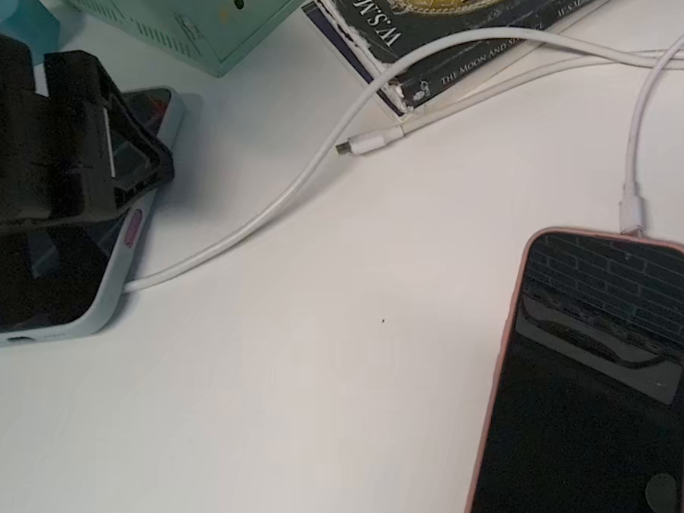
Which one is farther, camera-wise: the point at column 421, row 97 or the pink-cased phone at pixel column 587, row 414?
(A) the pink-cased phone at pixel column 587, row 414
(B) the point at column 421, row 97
B
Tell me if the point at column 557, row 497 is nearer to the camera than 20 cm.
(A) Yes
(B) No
A
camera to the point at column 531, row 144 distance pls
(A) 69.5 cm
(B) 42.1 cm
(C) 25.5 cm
C
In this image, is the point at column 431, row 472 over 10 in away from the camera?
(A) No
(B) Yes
A
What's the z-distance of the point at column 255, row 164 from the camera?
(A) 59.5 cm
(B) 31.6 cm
B
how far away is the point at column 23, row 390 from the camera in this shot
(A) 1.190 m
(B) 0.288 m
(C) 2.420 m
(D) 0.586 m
B
